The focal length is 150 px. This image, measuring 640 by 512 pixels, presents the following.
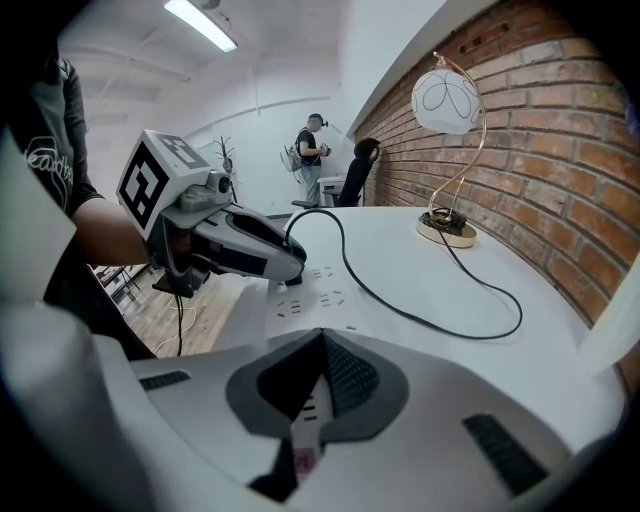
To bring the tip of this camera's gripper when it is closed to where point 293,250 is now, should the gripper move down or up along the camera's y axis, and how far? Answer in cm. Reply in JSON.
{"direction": "up", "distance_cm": 5.8}

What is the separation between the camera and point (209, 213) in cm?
11.8

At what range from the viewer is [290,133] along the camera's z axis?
215.2cm

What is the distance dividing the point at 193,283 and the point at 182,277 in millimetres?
14

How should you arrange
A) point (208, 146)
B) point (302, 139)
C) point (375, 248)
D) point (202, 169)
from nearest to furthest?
point (202, 169) < point (375, 248) < point (302, 139) < point (208, 146)

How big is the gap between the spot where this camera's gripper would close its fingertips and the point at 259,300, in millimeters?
108

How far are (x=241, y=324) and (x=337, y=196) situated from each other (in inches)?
67.75

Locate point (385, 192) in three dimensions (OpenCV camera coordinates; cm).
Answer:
(53.0, -52.4, 115.2)

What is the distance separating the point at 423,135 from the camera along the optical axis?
539 millimetres

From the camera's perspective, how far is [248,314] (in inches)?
6.48

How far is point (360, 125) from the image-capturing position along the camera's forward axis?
153.9cm

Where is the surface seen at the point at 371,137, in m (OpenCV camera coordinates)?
(0.514, -1.225, 1.293)

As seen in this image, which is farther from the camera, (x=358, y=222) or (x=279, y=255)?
(x=358, y=222)

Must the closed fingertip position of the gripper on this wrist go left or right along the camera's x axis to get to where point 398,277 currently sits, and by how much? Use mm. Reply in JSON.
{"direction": "right", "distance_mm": 120}

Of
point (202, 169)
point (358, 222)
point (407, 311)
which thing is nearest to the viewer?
point (202, 169)

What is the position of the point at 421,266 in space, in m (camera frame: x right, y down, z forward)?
(0.166, 0.019, 0.225)

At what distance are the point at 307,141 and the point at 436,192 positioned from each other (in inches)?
86.65

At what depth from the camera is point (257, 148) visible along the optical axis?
88.98 inches

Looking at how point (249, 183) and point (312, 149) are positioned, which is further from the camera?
point (249, 183)

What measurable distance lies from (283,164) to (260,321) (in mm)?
2874

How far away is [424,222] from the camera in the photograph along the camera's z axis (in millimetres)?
314

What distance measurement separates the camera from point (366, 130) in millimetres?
1407

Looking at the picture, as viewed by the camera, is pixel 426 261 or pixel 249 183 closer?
pixel 426 261

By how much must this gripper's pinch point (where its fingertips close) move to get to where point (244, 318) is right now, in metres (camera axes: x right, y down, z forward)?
(-0.085, 0.022, 0.053)

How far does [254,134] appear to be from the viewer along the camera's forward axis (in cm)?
213.9

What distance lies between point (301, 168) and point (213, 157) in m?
1.917

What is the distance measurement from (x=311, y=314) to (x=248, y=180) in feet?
10.181
